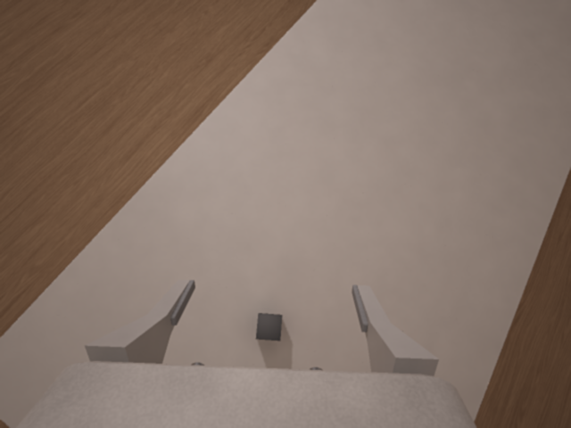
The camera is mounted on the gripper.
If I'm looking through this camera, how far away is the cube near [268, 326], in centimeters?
approximately 39.9 cm
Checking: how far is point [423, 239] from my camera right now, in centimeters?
approximately 48.8 cm
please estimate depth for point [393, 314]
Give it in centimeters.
approximately 44.8 cm
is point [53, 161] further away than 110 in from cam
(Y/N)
N
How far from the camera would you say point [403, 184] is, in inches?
approximately 20.4 in
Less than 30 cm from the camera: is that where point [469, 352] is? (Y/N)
N
